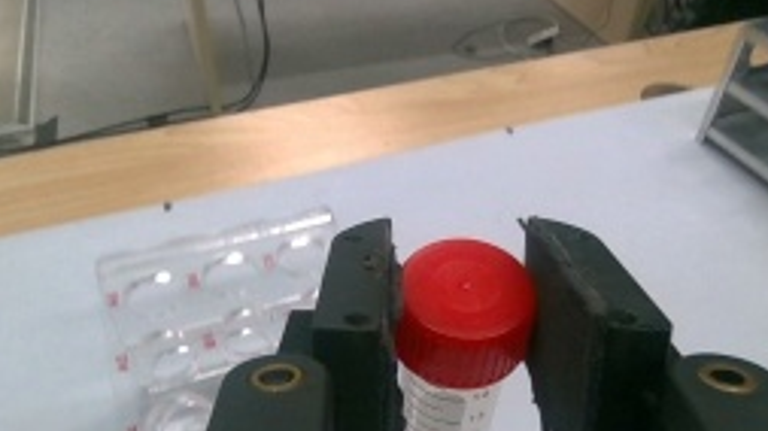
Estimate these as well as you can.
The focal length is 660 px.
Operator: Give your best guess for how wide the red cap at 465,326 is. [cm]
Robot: 1.7 cm
